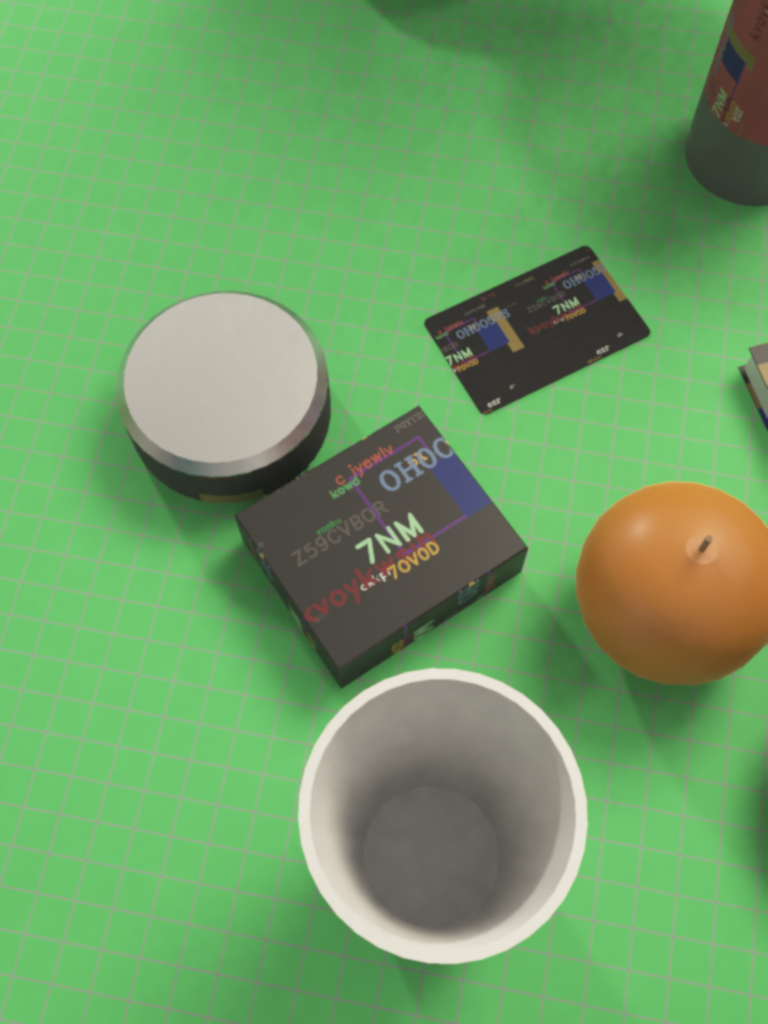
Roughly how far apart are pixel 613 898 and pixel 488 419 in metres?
0.197

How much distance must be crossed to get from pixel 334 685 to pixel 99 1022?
0.143 meters

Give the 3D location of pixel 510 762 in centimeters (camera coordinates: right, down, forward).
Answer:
(4.0, 7.9, 36.2)

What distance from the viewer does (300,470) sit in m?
0.470

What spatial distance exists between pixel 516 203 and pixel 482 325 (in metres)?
0.069

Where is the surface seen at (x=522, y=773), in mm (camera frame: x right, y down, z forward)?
(43, 81, 358)

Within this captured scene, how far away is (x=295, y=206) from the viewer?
1.745 feet

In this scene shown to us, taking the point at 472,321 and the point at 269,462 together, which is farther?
the point at 472,321

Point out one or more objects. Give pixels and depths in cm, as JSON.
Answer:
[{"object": "box", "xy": [381, 544], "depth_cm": 43.6}, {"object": "can", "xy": [225, 396], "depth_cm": 45.4}]

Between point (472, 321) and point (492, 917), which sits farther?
point (472, 321)

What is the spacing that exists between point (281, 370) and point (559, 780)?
0.208 metres

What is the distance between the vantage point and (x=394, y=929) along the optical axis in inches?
13.50

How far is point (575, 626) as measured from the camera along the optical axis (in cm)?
45.2

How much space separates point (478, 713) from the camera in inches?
13.63

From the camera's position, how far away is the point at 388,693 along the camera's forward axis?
0.329 meters

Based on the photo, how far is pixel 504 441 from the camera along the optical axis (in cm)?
48.4

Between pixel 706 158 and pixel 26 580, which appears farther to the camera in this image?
pixel 706 158

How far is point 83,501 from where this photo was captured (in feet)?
1.558
